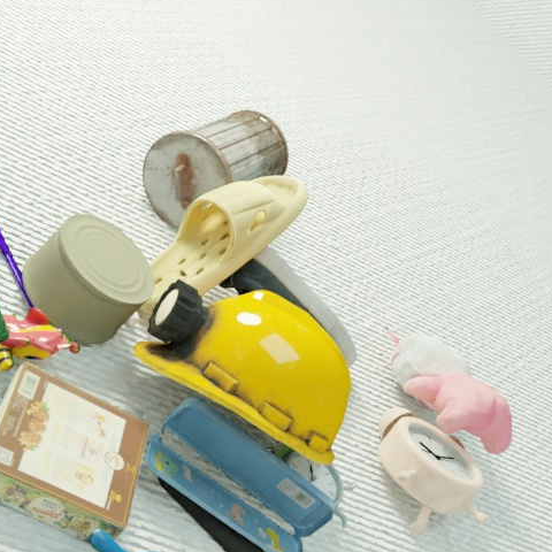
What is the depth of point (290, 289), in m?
1.29
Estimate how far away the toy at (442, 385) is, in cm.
142.0
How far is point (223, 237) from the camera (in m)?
1.22
